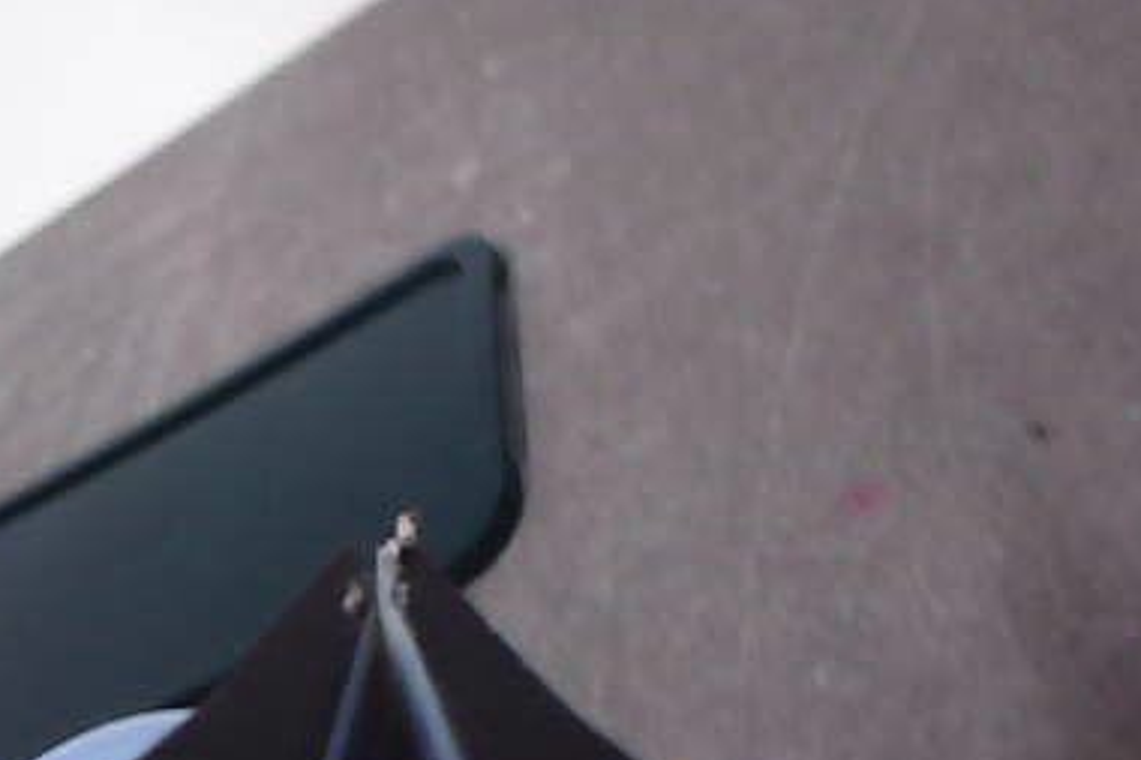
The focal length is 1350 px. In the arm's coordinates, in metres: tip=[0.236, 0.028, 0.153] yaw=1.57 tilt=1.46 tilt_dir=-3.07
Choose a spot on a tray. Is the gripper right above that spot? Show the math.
Tray: at (208, 539)
Going straight down, the gripper lands: below the image
Offset right in the image: about -0.148 m
Offset up in the image: about 0.256 m
Image right, in the arm's axes = (cos(yaw), sin(yaw)) = (cos(1.57), sin(1.57)) = (0.001, 1.000)
Image up, in the arm's axes = (-sin(yaw), cos(yaw)) = (-1.000, 0.001)
Move = offset right * image right + offset up * image up = -0.148 * (0.001, 1.000) + 0.256 * (-1.000, 0.001) = (-0.256, -0.148) m
Target = tip + move = (0.236, 0.028) + (-0.256, -0.148) = (-0.020, -0.120) m
Length of the move = sqrt((-0.256)^2 + (-0.148)^2) = 0.296 m
Lined up (within 0.02 m)? 0.296 >= 0.02, so no
